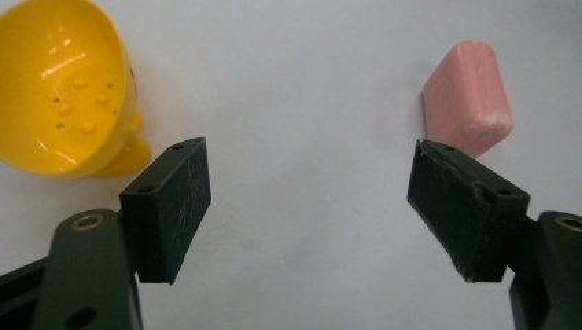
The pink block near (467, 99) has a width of 5.5 cm.
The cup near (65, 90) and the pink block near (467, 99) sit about 25.2 cm from each other.
